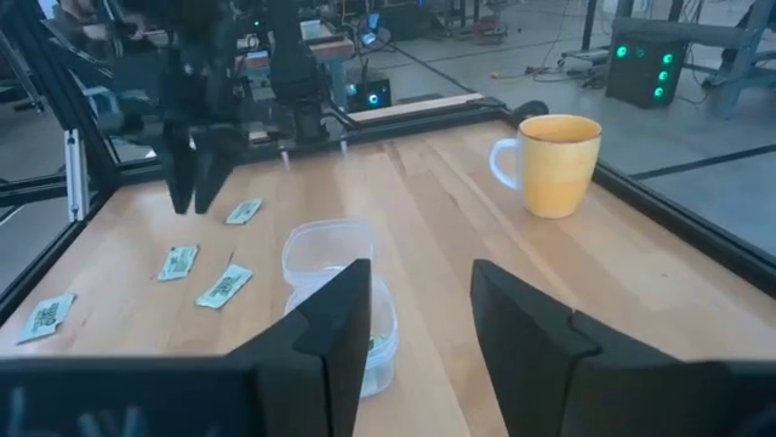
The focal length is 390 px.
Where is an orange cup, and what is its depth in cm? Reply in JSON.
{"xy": [552, 158], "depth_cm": 42.3}
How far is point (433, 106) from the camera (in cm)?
87.7
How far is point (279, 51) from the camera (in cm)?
62.8
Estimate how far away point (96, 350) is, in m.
0.368
